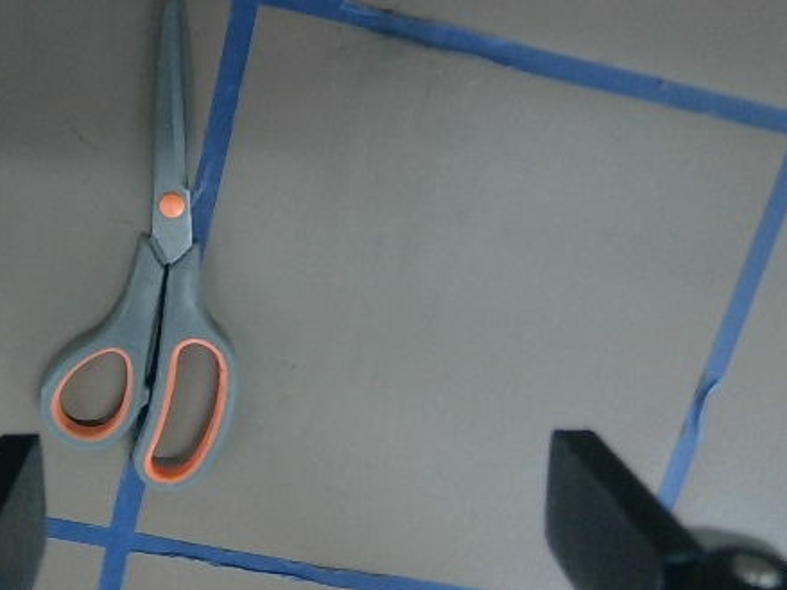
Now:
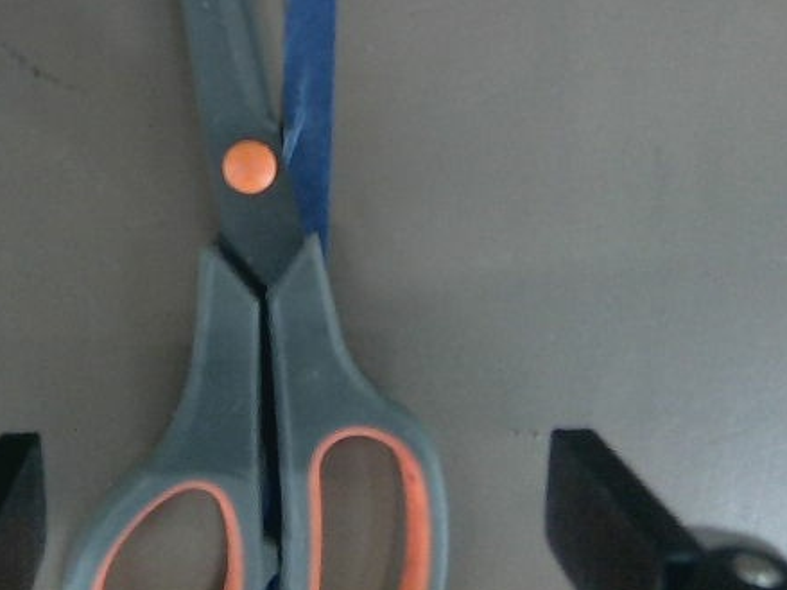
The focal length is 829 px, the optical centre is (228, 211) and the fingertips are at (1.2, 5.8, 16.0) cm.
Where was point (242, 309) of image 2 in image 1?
[155, 271]
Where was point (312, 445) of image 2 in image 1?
[176, 343]
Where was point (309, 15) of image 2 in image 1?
[216, 138]
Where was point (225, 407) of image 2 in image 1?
[137, 315]
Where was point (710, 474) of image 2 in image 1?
[384, 404]
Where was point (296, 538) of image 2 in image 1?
[159, 388]
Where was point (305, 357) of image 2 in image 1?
[181, 300]
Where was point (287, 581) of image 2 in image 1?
[151, 409]
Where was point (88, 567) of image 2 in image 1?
[55, 380]
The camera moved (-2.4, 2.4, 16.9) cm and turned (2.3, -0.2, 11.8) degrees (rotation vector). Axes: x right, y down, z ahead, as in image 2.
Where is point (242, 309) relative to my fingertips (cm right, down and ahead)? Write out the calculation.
In image 1: (155, 271)
Lens distortion: small
Without the rotation = (155, 271) rotated by (-2.3, 0.2, -11.8) degrees = (175, 318)
Shift in x = 175 - 242 = -67 px
Pixels from centre = 175 - 228 = -53 px
Depth = (focal length * move right - pixels from centre * move ahead) / shift = (829 * (-2.4) - (-53) * 16.9) / (-67) = (-1989.6 - (-895.7)) / (-67) = -1093.9 / (-67) = 16.3 cm
Right of the camera = (x - centre x) * depth / focal length = (242 - 228) * 16.3 / 829 = 0.3 cm
Down from the camera = (y - centre y) * depth / focal length = (309 - 211) * 16.3 / 829 = 1.9 cm
From the fingertips = (right, down, depth) - fingertips = (0.3, 1.9, 16.3) - (1.2, 5.8, 16.0) = (-0.9, -3.9, 0.3) cm
Between the fingers? no
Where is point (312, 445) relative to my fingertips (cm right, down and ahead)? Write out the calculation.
In image 1: (176, 343)
Lens distortion: small
Without the rotation = (176, 343) rotated by (-2.3, 0.2, -11.8) degrees = (210, 385)
Shift in x = 210 - 312 = -102 px
Pixels from centre = 210 - 228 = -18 px
Depth = (focal length * move right - pixels from centre * move ahead) / shift = (829 * (-2.4) - (-18) * 16.9) / (-102) = (-1989.6 - (-304.2)) / (-102) = -1685.4 / (-102) = 16.5 cm
Right of the camera = (x - centre x) * depth / focal length = (312 - 228) * 16.5 / 829 = 1.7 cm
Down from the camera = (y - centre y) * depth / focal length = (445 - 211) * 16.5 / 829 = 4.7 cm
From the fingertips = (right, down, depth) - fingertips = (1.7, 4.7, 16.5) - (1.2, 5.8, 16.0) = (0.5, -1.1, 0.5) cm
Between the fingers? maybe
